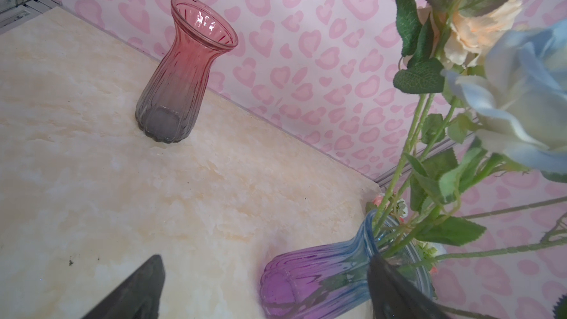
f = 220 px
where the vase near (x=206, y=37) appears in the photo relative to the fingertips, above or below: above
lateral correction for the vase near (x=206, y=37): left
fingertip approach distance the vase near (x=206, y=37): 24.4 centimeters
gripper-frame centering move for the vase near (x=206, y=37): 7.0 centimeters left, 7.7 centimeters up
